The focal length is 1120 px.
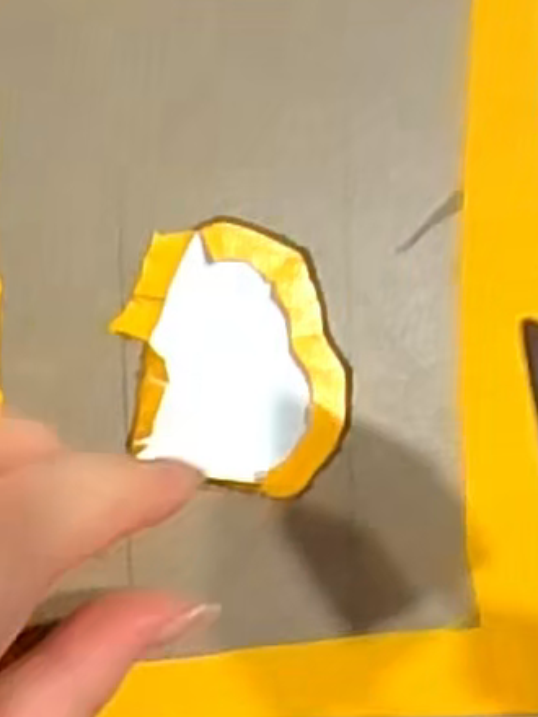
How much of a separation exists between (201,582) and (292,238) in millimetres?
82

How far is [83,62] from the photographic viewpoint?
0.858 feet

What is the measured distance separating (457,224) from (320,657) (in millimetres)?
106

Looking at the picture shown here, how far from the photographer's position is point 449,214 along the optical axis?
273 millimetres

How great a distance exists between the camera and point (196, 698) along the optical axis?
0.252 metres

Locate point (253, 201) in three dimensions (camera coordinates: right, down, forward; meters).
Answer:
(-0.004, -0.036, 0.267)

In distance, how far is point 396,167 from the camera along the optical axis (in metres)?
0.272

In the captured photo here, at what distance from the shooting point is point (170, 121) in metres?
0.265

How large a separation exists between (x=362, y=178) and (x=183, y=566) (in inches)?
3.90

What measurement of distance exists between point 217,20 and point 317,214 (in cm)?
4.9

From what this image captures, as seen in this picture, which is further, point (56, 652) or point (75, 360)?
point (75, 360)

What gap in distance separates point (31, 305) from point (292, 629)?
9.6cm

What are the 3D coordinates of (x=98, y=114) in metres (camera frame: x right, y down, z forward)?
(-0.039, -0.055, 0.261)

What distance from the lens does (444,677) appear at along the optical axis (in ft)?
0.859

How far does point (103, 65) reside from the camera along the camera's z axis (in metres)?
0.262

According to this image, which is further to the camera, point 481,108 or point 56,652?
point 481,108

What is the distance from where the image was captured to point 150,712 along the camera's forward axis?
249mm

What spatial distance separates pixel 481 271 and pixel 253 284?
5.3 cm

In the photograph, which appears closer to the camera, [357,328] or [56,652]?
[56,652]

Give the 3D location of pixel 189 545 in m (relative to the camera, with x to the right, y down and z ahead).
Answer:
(-0.018, 0.043, 0.256)

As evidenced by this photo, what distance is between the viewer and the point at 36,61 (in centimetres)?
26.0
